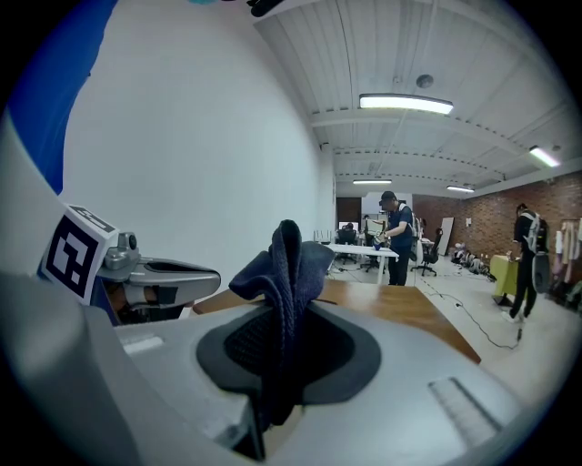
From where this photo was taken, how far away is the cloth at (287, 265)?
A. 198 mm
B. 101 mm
B
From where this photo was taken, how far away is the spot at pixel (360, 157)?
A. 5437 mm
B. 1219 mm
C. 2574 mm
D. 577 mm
C
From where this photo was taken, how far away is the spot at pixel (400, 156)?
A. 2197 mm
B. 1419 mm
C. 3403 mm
A
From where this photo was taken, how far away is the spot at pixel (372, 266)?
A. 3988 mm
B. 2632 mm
B
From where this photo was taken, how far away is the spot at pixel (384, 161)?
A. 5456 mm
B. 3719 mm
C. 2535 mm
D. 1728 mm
C
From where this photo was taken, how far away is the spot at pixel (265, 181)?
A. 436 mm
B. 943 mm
B
